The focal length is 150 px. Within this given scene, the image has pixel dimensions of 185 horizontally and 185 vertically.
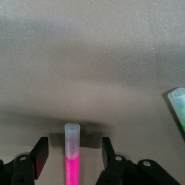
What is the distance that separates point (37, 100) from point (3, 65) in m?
0.04

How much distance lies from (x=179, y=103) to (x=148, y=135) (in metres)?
0.04

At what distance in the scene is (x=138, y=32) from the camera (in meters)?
0.12

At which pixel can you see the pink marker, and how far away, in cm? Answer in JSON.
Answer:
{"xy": [72, 155], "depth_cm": 15.7}

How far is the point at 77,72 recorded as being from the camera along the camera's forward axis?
13.4 centimetres

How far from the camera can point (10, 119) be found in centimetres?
14.9

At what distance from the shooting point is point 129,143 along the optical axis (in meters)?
0.16

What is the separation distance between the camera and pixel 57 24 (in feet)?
0.39

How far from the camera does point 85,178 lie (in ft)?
0.59

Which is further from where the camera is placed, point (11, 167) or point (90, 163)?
point (90, 163)

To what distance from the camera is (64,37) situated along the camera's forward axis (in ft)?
0.40

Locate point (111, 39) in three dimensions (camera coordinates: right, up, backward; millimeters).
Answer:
(15, 44, -125)

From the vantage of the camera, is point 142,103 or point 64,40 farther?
point 142,103

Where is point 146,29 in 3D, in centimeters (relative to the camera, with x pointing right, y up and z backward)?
(4.3, 5.1, -12.3)

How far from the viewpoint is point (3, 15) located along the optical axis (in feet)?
0.38

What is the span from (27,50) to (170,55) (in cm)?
12.3

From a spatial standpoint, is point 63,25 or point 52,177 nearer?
point 63,25
